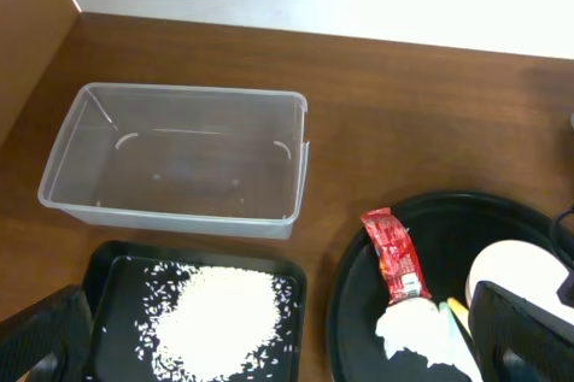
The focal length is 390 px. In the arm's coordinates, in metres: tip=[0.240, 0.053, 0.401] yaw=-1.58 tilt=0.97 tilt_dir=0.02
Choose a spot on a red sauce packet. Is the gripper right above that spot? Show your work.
Red sauce packet: pixel (398, 260)
Where the gripper would land: (294, 366)
Offset right in the picture: about 0.128 m
Offset up in the picture: about 0.117 m
Picture right, in the arm's axes = (cos(yaw), sin(yaw)) = (cos(-1.58), sin(-1.58)) = (-0.009, -1.000)
Picture up, in the arm's axes = (-sin(yaw), cos(yaw)) = (1.000, -0.009)
Move = offset right * picture right + offset up * picture up = 0.128 * (-0.009, -1.000) + 0.117 * (1.000, -0.009) = (0.116, -0.129) m
New position = tip + move = (0.240, 0.053) + (0.116, -0.129) = (0.356, -0.076) m
Length of the move = sqrt(0.116^2 + (-0.129)^2) = 0.173 m
Lined up (within 0.02 m)? 0.173 >= 0.02, so no
